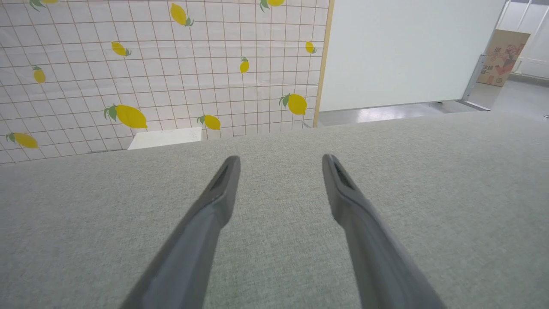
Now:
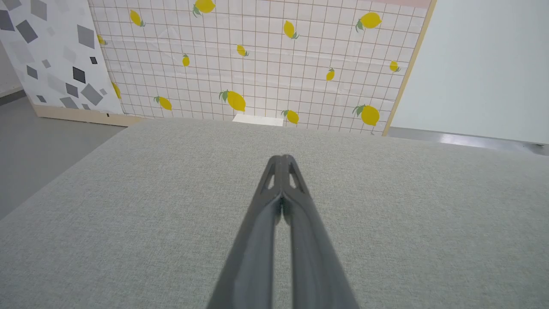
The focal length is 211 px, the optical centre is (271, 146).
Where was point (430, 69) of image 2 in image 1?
[343, 47]
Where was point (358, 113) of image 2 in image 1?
[285, 104]
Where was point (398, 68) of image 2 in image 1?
[314, 49]
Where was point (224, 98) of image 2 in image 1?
[113, 116]
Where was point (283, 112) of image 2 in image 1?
[199, 119]
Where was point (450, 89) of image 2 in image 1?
[363, 65]
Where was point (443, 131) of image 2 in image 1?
[365, 106]
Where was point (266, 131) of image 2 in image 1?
[150, 164]
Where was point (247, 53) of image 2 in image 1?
[128, 51]
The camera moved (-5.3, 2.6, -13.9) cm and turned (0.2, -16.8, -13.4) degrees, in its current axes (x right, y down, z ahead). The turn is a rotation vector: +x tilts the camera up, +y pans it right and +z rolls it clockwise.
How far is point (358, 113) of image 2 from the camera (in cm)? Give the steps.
In image 1: (285, 104)
Lens distortion: small
Without the rotation = (285, 104) rotated by (-0.2, 16.8, 13.4) degrees = (360, 114)
Disparity in x = 360 - 358 = 2 px, too small to triangulate
Depth ≈ 90.4 cm
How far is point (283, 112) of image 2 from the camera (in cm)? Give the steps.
In image 1: (199, 119)
Lens distortion: small
Without the rotation = (199, 119) rotated by (-0.2, 16.8, 13.4) degrees = (271, 113)
Disparity in x = 271 - 283 = -12 px
Pixels from centre = 271 - 271 = 0 px
Depth = (focal length * move right - pixels from centre * move ahead) / disparity = (211 * (-5.3) - 0 * (-13.9)) / (-12) = (-1118.3 - 0) / (-12) = -1118.3 / (-12) = 93.2 cm
